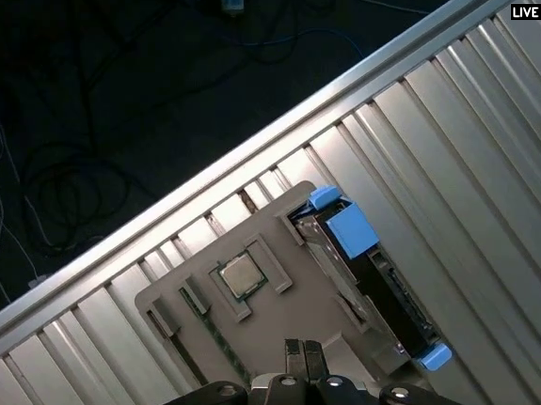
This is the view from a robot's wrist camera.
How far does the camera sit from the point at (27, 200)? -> 118.8 cm.
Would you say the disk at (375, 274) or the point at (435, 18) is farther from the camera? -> The point at (435, 18).
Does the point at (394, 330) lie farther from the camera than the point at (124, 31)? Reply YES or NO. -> NO.
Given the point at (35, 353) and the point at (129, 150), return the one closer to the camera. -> The point at (35, 353).
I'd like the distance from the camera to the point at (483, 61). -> 38.1 cm.
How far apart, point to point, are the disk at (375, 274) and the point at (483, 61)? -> 29.8 cm.
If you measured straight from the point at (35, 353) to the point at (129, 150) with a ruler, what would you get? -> 90.7 cm.
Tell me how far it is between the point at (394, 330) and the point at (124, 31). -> 128.3 cm.
